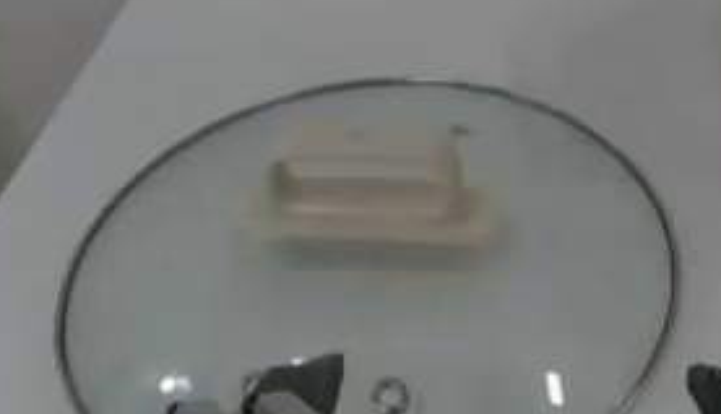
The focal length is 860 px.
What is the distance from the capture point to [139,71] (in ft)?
1.846

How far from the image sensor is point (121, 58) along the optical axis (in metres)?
0.580

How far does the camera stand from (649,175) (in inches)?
16.98

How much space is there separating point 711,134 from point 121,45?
384 mm

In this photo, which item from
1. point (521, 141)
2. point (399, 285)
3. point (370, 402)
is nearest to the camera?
point (370, 402)

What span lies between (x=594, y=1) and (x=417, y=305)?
292 mm

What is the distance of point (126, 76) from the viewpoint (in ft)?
1.835

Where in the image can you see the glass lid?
(363, 251)

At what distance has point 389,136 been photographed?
0.392 m

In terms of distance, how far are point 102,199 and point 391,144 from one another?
17.3cm

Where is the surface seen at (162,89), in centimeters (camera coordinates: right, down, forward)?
(-11.9, -7.2, 54.4)

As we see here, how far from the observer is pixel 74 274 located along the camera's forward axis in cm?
42.8

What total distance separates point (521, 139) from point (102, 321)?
0.741ft

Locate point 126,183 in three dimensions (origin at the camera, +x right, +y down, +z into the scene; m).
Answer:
(-0.123, -0.013, 0.479)

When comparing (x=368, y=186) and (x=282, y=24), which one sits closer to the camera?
(x=368, y=186)

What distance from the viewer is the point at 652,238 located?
39.2 centimetres

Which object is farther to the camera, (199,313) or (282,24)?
(282,24)

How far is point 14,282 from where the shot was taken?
43.5cm
